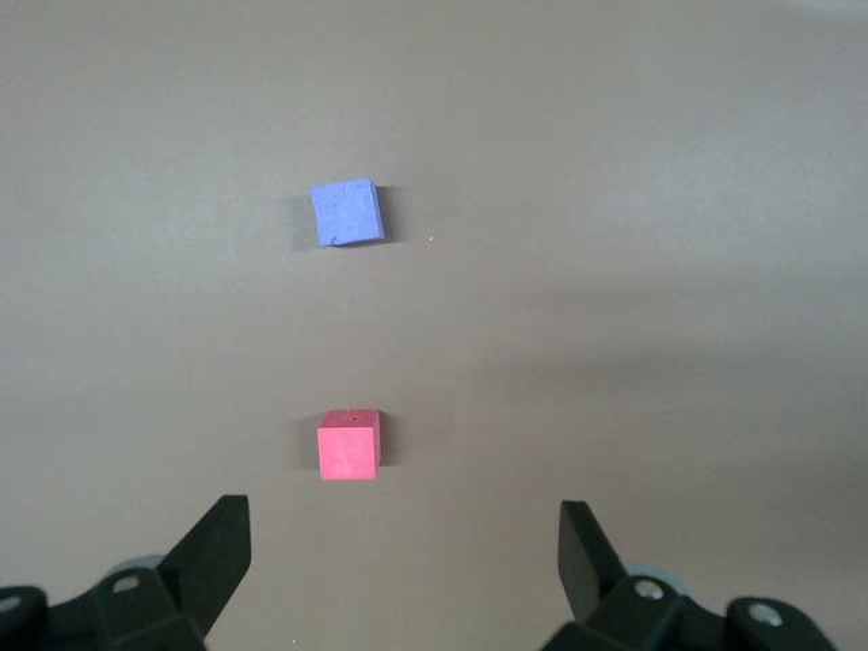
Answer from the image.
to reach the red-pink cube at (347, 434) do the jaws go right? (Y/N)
N

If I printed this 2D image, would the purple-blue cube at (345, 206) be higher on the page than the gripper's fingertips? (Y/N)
Y.

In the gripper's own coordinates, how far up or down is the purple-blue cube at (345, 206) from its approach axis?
For the arm to point straight at the purple-blue cube at (345, 206), its up/down shift in the gripper frame is 154 millimeters up.

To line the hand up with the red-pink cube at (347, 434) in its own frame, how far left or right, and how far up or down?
The in-plane displacement from the gripper axis to the red-pink cube at (347, 434) amounts to 87 millimeters left and 83 millimeters down.

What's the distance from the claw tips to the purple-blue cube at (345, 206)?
From the fingertips, the distance to the purple-blue cube at (345, 206) comes to 411 millimeters.

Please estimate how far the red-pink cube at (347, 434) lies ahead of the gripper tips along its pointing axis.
Moving straight along its axis, the tool tip reaches the level of the red-pink cube at (347, 434) after 393 millimeters.

